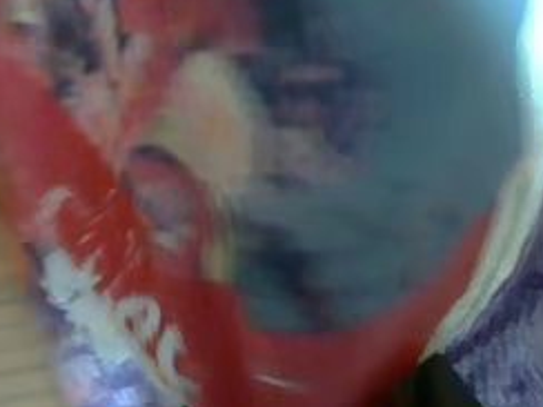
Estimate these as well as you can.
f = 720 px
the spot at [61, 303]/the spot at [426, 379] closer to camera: spot at [426, 379]
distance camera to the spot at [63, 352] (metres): 0.18
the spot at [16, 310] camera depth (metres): 0.17
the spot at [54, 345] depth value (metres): 0.18
